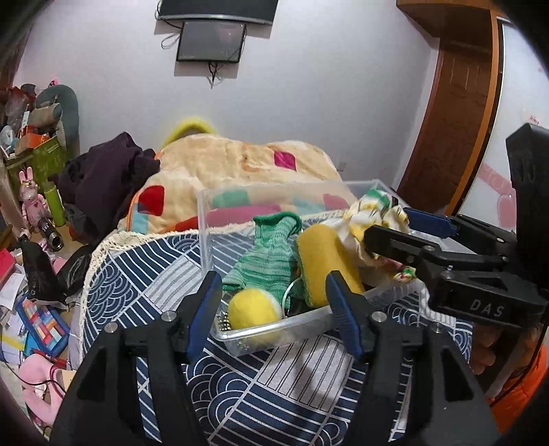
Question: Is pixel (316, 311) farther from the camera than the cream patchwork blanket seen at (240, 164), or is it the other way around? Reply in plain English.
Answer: The cream patchwork blanket seen at (240, 164) is deeper.

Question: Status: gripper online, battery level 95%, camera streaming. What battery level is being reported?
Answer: It's at 95%.

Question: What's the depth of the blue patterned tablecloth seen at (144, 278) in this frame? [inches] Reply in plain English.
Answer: Roughly 8.0 inches from the viewpoint.

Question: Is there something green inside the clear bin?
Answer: Yes, there is a green fabric item in the bin.

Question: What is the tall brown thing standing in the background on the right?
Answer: It is a wooden door.

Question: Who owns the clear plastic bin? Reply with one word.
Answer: Unknown

